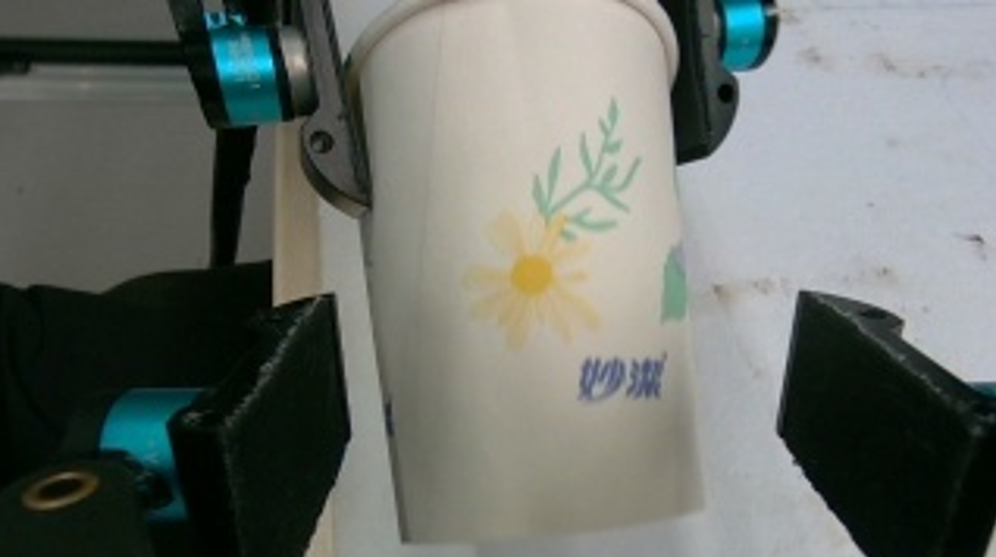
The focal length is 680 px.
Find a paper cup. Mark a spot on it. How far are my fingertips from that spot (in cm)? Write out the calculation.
Where the fingertips would meet: at (564, 414), depth ≈ 11.2 cm
Paper cup: at (527, 264), depth ≈ 10.1 cm
Forward = object depth − fingertip depth = 10.1 − 11.2 = -1.1 cm
Right of the fingertips ≈ -0.6 cm
Down from the fingertips ≈ -2.3 cm
Total distance = √(forward² + right² + down²) = √((-1.1)² + (-0.6)² + (-2.3)²) = 2.6 cm
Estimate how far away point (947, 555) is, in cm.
7.6
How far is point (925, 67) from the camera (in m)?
0.343
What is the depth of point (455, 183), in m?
0.101
